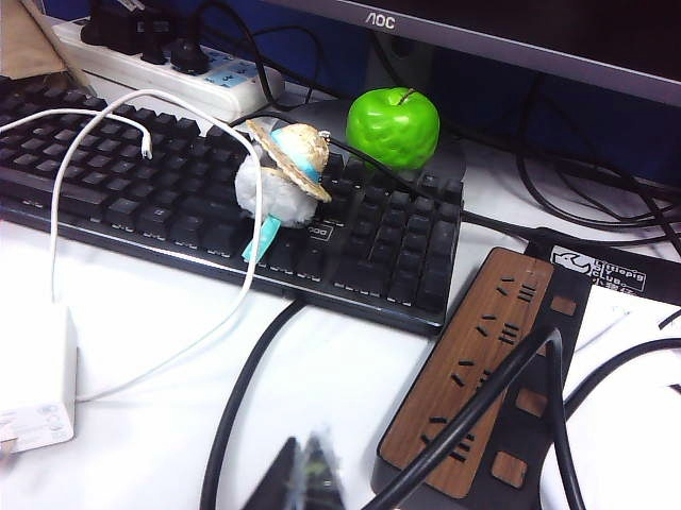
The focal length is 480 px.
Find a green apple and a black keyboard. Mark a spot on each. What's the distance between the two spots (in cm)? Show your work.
Green apple: at (394, 122), depth: about 38.9 cm
Black keyboard: at (372, 259), depth: about 31.8 cm
Difference across the image: about 11.1 cm
Depth difference = 38.9 - 31.8 = 7.1 cm
Distance = sqrt(difference across the image^2 + depth difference^2) = sqrt(11.1^2 + 7.1^2) = 13.2 cm
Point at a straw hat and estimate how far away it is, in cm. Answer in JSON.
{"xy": [299, 148], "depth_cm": 30.3}
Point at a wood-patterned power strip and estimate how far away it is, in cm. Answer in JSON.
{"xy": [518, 292], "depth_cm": 31.7}
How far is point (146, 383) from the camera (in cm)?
27.1
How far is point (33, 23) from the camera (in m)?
0.44
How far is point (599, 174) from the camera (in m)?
0.49
